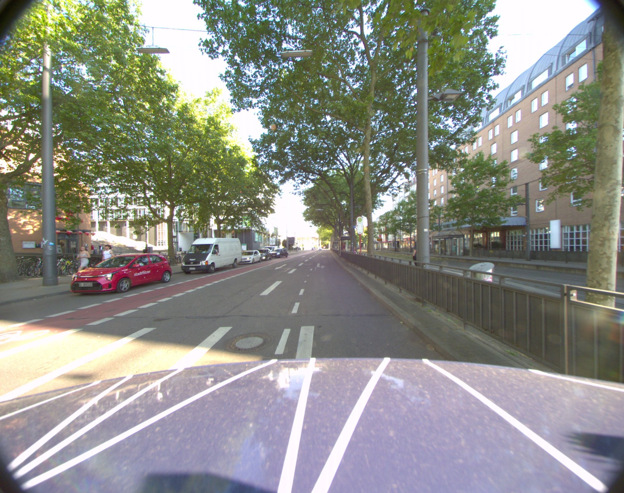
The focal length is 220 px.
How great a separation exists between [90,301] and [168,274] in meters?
3.37

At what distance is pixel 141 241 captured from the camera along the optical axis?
6066cm

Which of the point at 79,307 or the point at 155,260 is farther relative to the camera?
the point at 155,260

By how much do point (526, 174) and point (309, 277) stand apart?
125 feet

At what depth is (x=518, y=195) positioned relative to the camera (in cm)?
3244

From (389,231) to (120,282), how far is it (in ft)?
178

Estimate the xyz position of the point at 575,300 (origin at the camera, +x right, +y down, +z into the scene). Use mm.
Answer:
(8149, 1580, 6793)

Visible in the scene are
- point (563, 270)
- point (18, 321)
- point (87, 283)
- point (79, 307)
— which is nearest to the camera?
point (18, 321)

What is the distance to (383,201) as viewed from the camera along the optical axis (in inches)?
1684

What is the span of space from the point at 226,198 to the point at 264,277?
1837 centimetres

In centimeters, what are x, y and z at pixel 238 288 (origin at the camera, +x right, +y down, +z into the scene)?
(-320, 171, 941)

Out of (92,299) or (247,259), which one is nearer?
(92,299)

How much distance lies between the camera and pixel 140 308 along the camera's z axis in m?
6.55

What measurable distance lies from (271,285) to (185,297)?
3.39 m

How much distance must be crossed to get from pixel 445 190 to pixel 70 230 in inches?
2407

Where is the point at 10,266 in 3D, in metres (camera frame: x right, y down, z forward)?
(-14.62, 0.86, 10.60)

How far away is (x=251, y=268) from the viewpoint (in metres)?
19.2

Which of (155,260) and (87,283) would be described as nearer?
(87,283)

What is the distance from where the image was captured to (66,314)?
6.23m

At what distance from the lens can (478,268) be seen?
53.2 ft

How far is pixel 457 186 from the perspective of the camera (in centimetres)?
2380

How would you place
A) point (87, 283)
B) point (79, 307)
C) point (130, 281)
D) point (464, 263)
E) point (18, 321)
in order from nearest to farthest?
point (18, 321), point (79, 307), point (87, 283), point (130, 281), point (464, 263)

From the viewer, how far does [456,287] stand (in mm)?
3620
